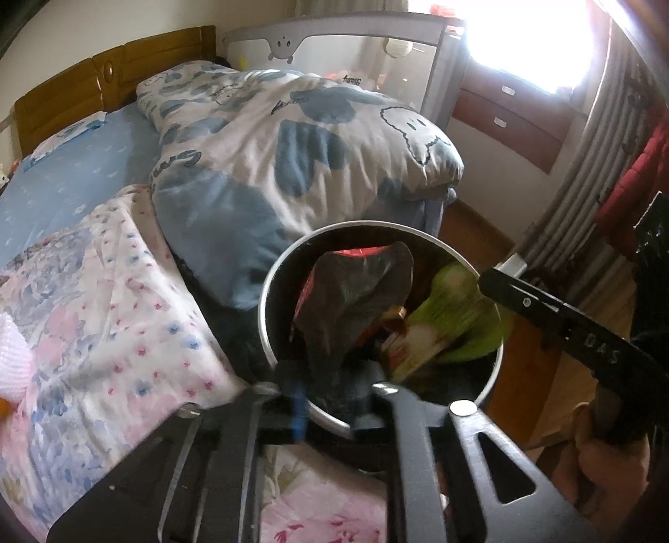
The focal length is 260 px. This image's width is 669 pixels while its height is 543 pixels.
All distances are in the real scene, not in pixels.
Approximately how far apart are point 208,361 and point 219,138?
34.2cm

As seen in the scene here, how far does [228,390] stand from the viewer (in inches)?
5.90

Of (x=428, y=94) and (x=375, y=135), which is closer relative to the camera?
(x=375, y=135)

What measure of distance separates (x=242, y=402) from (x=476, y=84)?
160.3cm

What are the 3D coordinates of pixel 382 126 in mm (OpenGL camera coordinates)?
(102, 249, -376)

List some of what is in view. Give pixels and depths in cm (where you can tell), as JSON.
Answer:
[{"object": "black liner", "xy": [272, 301], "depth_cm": 19.7}, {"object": "crib rail", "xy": [356, 37]}, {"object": "floral pink cover", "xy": [104, 313], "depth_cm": 17.1}]

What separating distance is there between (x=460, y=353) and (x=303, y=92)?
60.2 centimetres

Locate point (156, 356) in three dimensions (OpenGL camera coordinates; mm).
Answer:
(-124, -61, -156)

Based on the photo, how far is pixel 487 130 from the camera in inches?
40.52

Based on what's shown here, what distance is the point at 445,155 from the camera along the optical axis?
423 mm

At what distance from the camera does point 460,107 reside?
107.8 cm

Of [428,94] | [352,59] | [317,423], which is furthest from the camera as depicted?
[352,59]

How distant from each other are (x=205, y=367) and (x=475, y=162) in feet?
5.17

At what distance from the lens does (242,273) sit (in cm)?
27.7

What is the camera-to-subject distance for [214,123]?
413 millimetres

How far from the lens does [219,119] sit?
43.1 centimetres

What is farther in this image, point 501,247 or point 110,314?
point 501,247

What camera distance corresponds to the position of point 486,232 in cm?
130.9
